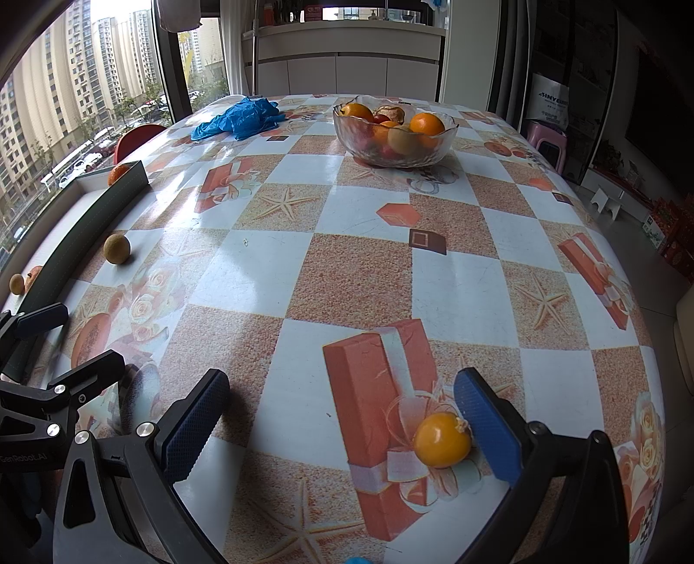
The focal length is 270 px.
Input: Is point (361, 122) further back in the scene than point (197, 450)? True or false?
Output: true
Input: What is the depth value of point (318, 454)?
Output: around 3.7 inches
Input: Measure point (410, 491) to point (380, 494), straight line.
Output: around 0.5 inches
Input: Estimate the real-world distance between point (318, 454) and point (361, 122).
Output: around 9.1 inches
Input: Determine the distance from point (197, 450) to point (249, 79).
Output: around 70.7 inches
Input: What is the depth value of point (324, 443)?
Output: around 3.8 inches
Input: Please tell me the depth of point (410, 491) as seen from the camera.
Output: around 3.2 inches
